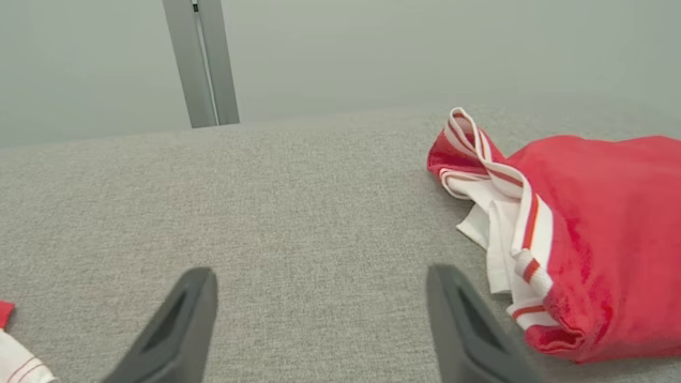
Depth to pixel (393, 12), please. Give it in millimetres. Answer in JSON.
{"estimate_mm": 672}
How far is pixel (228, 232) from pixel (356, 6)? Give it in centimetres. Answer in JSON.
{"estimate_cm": 44.5}
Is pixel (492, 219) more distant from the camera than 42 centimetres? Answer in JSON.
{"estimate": false}
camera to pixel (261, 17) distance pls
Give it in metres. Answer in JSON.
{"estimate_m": 0.657}
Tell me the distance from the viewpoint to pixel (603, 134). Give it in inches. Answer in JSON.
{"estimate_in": 16.5}
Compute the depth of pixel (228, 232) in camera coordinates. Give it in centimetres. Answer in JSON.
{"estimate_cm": 30.5}
